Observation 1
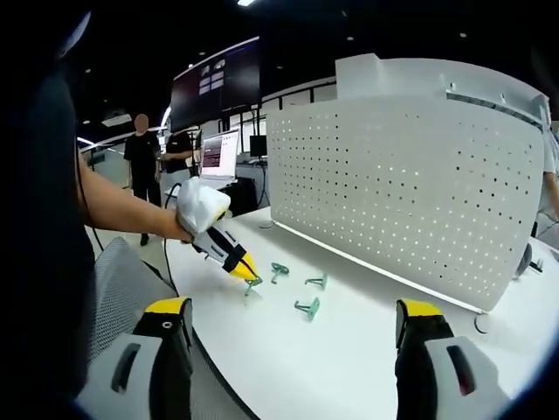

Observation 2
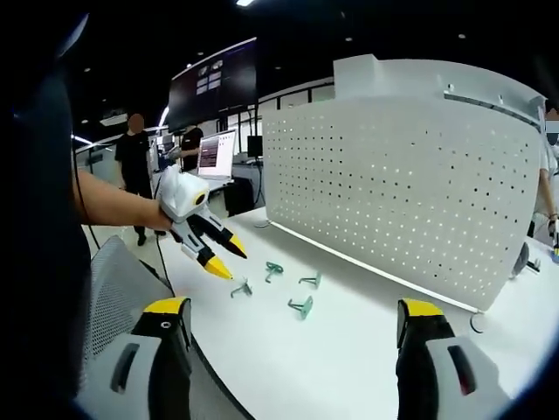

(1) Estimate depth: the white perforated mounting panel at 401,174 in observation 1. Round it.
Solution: 29 centimetres
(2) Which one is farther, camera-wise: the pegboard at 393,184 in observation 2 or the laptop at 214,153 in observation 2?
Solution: the laptop
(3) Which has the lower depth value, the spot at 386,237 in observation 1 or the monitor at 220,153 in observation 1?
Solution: the spot at 386,237 in observation 1
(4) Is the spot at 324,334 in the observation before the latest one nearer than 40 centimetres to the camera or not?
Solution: yes
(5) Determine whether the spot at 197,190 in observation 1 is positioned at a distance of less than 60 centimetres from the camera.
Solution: yes
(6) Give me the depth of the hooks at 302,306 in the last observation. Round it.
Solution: 30 centimetres
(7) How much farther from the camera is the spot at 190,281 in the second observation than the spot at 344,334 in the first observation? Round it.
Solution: 12 centimetres
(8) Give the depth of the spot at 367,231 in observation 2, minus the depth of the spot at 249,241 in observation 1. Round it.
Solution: -16 centimetres
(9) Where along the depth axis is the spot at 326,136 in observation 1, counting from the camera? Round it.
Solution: 39 centimetres
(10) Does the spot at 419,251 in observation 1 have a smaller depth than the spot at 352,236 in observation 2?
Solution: yes
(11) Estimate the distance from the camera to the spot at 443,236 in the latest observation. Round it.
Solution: 25 centimetres
